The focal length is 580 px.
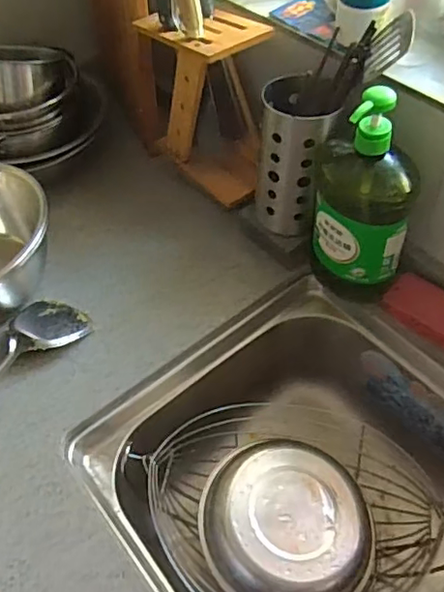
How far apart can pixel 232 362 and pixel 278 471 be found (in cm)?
16.4

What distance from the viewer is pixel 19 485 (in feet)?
2.024

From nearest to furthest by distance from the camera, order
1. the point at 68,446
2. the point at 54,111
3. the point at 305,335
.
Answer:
the point at 68,446
the point at 305,335
the point at 54,111

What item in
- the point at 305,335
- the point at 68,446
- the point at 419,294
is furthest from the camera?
the point at 305,335

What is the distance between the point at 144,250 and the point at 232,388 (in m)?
0.233

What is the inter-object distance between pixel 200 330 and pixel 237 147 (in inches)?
11.34

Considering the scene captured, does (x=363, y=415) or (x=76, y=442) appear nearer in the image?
(x=76, y=442)

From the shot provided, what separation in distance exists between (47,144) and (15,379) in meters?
0.392

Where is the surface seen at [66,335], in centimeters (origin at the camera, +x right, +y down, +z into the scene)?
(-19.6, 4.9, 72.4)

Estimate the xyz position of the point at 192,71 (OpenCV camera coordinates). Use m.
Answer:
(-0.036, -0.280, 0.708)

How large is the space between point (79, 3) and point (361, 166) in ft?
2.148

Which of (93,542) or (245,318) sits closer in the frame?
(93,542)

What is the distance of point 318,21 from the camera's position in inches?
27.90

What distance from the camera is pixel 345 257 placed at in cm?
68.4

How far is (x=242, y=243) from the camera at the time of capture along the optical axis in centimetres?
79.5

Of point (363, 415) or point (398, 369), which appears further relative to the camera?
point (363, 415)

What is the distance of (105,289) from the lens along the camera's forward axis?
78.5cm

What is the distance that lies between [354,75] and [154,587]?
56.1cm

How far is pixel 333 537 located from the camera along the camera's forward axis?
65.3 cm

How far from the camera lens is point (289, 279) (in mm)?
757

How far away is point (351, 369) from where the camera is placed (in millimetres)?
804

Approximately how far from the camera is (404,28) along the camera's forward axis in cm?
57.7

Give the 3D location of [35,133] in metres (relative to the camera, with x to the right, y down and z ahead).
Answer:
(-0.289, -0.252, 0.881)
